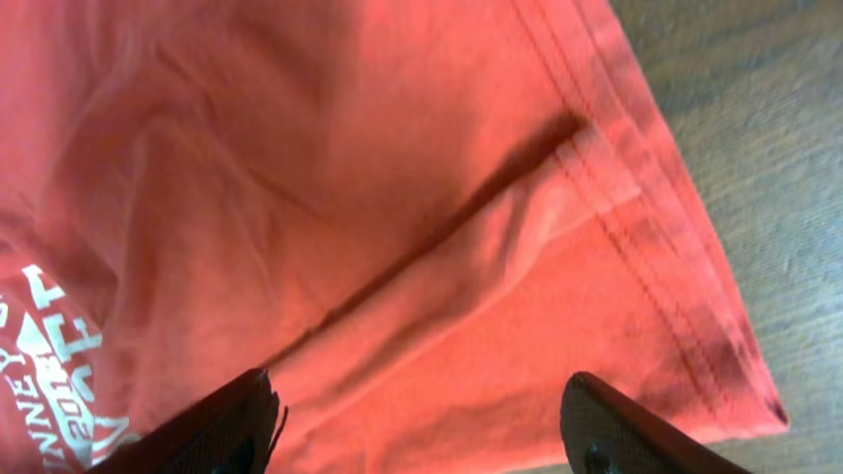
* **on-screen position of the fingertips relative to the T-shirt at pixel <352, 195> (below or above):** Below.
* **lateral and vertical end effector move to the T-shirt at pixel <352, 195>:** Left by 29mm; up by 10mm.
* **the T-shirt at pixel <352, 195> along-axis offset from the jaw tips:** 103mm.
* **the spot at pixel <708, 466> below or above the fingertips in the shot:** Below.
